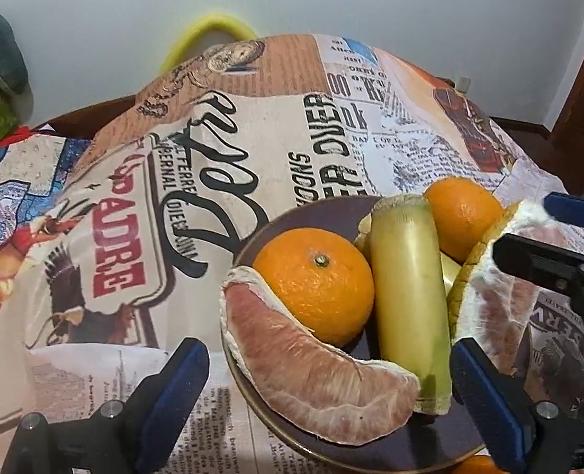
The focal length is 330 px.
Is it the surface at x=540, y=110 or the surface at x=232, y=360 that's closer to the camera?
surface at x=232, y=360

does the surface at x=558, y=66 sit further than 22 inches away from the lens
yes

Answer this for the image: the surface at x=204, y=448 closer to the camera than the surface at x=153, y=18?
yes

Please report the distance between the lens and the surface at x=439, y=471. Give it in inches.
4.8

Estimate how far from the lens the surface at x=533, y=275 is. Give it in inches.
4.1

